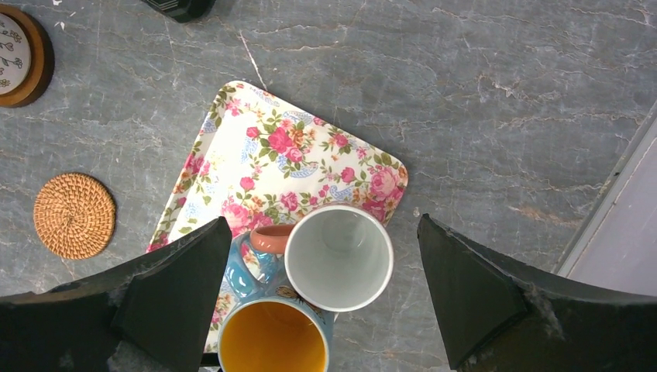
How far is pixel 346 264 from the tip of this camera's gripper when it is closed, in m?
0.181

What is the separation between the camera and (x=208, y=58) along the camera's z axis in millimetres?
355

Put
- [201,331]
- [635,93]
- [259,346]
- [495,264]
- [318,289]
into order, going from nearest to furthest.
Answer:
[495,264] < [201,331] < [318,289] < [259,346] < [635,93]

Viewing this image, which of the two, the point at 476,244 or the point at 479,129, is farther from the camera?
the point at 479,129

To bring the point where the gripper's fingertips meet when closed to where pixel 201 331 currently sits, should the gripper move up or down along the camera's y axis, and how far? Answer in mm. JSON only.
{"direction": "down", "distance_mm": 33}

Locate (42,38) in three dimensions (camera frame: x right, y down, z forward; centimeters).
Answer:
(-30.9, -16.2, 36.1)

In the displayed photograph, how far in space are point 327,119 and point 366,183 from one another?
0.255 feet

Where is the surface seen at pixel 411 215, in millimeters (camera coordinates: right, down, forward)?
(87, 29, 349)

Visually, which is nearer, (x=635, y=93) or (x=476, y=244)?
(x=476, y=244)

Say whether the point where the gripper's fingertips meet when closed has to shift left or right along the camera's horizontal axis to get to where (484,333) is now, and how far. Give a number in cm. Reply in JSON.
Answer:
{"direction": "right", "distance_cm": 4.3}

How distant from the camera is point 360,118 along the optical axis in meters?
0.346

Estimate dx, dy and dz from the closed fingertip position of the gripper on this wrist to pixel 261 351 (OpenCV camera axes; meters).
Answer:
(-0.055, 0.126, 0.140)

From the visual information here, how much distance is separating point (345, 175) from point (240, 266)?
144mm

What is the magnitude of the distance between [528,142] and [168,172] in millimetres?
380

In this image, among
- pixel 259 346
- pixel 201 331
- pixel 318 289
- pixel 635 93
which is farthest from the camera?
pixel 635 93

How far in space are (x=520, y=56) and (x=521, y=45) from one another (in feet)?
0.037

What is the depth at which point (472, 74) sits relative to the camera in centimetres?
33.2

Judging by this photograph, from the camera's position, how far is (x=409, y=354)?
1.182ft

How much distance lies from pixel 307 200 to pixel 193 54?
0.198 meters

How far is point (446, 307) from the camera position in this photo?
11.5cm

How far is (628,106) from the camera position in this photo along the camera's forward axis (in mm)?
322

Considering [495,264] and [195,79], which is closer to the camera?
[495,264]

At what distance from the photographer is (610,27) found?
0.318 metres

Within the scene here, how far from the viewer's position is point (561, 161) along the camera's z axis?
33.1cm

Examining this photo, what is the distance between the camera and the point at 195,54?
356 mm

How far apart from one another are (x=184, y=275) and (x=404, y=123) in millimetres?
285

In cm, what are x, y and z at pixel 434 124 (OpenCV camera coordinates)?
(10.9, -6.4, 33.9)
